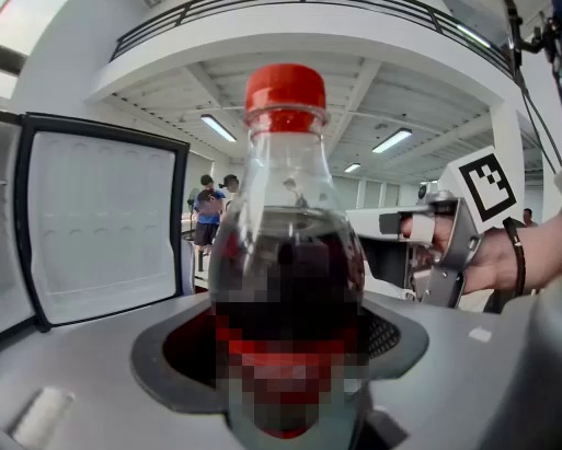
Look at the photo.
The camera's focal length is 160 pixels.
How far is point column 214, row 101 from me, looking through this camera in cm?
185 cm
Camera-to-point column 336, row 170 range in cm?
430 cm
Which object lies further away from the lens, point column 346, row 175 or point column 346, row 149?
point column 346, row 175
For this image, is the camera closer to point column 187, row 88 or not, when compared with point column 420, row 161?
yes
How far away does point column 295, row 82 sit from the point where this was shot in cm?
6 cm
